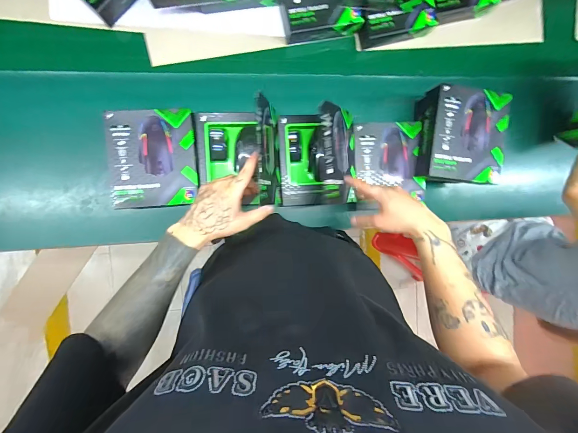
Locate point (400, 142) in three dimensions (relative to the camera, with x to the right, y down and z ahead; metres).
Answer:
(0.237, -0.157, 0.602)

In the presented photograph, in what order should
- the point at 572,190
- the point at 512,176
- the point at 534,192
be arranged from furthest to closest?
1. the point at 512,176
2. the point at 534,192
3. the point at 572,190

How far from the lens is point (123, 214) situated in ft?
1.94

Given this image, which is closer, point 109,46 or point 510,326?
point 109,46

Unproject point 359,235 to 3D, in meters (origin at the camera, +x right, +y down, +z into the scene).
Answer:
(0.346, 0.095, 1.395)

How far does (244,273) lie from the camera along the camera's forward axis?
0.36 m

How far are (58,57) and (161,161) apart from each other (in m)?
0.47

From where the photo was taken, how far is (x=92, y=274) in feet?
4.00

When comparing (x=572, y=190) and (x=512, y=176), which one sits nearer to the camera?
(x=572, y=190)

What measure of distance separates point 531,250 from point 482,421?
0.78 meters

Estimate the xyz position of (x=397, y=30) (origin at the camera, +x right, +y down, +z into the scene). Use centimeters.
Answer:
(23.2, -39.8, 60.4)

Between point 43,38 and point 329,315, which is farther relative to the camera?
point 43,38

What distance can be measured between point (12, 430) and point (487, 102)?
2.602 ft

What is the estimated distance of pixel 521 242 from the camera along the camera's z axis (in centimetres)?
78.9

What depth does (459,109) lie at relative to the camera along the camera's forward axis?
55.6 centimetres

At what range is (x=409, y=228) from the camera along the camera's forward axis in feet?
1.43

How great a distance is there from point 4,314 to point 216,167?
4.262ft

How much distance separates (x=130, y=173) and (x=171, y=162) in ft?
0.25

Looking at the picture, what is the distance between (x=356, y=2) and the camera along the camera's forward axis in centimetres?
55.2

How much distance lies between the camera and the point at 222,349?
222mm

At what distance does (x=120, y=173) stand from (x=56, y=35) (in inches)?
17.46

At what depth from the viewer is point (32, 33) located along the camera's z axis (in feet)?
2.11

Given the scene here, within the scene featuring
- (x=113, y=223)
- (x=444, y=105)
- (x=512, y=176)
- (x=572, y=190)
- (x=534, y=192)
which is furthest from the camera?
(x=512, y=176)
